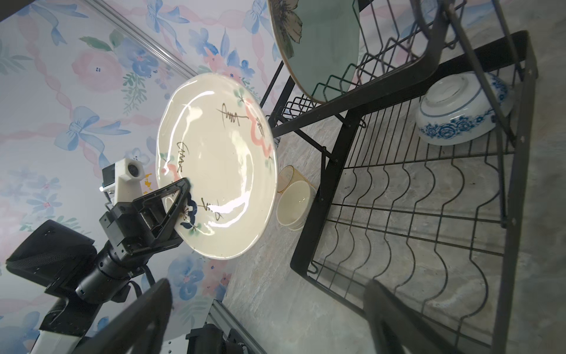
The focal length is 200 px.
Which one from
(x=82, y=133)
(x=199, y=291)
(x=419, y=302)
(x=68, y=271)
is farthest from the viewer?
(x=199, y=291)

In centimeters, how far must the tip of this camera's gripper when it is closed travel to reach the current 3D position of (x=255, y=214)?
11.9

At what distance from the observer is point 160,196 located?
0.901 feet

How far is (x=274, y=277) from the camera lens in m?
0.545

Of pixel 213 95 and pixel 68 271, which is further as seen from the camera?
pixel 68 271

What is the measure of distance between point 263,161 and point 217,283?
2.427 feet

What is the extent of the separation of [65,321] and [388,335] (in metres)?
0.391

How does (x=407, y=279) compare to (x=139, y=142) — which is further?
(x=139, y=142)

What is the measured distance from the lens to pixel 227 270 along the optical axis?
81.4 centimetres

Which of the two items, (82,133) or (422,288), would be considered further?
(82,133)

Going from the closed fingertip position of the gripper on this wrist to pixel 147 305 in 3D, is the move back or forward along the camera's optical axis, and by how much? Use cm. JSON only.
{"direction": "back", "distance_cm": 1.8}

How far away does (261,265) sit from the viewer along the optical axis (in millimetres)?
624

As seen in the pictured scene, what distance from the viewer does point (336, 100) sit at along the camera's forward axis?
215mm

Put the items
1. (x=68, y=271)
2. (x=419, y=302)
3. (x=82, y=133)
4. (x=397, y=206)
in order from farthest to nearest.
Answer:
(x=82, y=133) → (x=397, y=206) → (x=419, y=302) → (x=68, y=271)

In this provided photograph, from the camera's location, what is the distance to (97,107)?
0.660 m

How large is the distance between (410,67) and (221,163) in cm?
19.7

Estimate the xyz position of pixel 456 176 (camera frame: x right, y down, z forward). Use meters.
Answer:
(0.294, -0.001, 0.308)

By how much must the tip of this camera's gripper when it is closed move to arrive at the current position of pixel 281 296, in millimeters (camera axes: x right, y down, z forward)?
(34, 228, 400)

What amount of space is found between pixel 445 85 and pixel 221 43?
0.664 m

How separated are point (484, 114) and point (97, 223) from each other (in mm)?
909

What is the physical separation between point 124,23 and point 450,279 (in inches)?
44.25

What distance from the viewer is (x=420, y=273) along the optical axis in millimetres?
289

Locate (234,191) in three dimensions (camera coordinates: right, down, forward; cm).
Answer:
(-4.0, 1.5, 23.3)

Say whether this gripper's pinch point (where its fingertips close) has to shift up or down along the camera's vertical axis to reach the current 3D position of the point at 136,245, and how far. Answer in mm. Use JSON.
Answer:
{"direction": "down", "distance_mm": 30}

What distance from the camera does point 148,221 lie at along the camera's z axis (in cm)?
26.7

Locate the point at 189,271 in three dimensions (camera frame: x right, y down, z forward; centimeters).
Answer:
(-29.1, 32.9, 73.8)

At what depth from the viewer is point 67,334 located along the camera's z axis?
275mm
